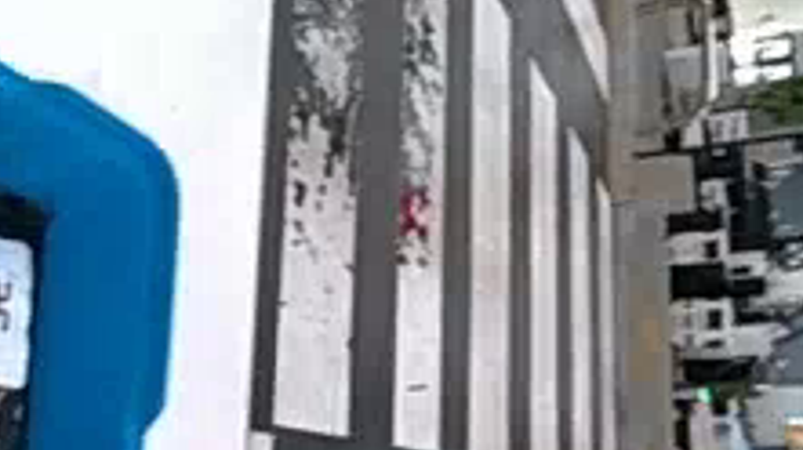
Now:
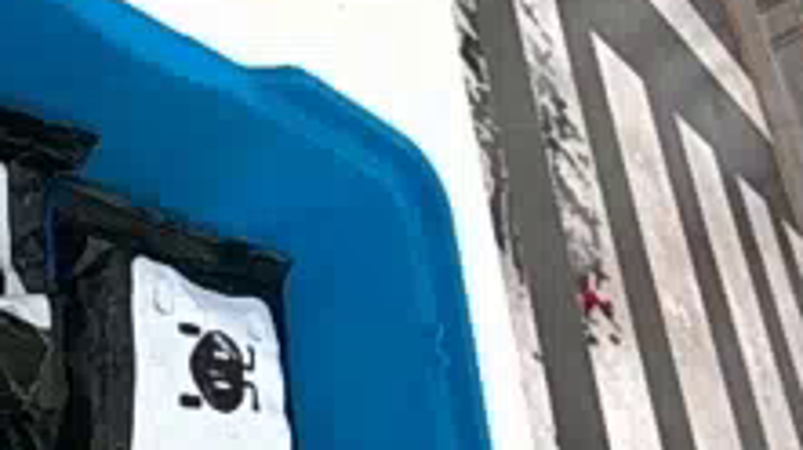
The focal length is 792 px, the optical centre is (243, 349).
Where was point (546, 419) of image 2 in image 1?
[344, 323]
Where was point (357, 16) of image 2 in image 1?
out of view
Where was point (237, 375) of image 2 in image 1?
out of view
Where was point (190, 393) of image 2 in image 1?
out of view
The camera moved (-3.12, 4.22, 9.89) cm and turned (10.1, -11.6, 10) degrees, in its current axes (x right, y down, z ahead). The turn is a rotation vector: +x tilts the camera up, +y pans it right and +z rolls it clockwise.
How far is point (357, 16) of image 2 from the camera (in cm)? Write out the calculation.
In image 1: out of view, so can't triangulate
Estimated depth ≈ 39.3 cm
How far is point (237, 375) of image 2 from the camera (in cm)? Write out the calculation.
In image 1: out of view, so can't triangulate
Estimated depth ≈ 24.4 cm
